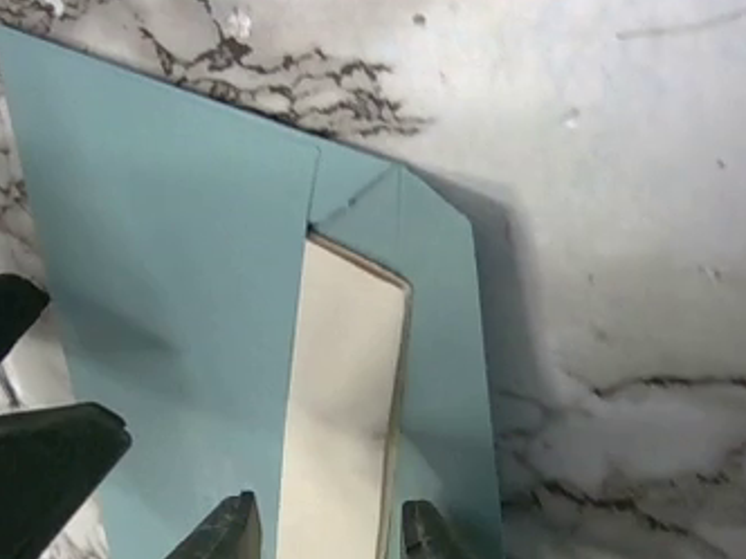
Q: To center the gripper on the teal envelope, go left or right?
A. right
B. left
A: B
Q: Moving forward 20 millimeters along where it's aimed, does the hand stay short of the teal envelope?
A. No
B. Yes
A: B
